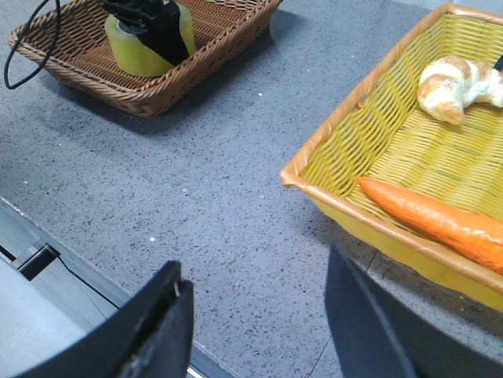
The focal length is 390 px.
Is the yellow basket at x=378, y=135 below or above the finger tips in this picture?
above
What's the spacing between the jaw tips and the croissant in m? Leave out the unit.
0.394
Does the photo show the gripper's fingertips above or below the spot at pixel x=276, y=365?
above
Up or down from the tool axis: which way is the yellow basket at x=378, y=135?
down
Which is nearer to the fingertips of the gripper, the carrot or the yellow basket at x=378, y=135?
carrot
